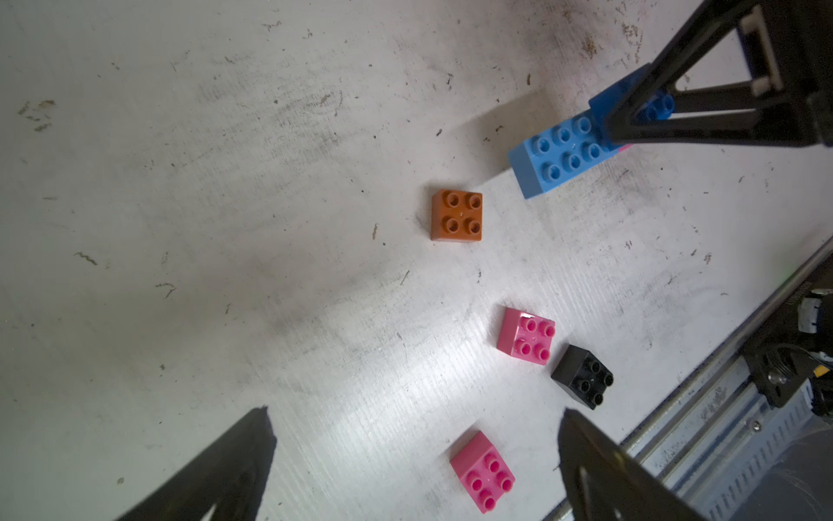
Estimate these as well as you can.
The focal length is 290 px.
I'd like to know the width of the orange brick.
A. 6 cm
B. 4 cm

B

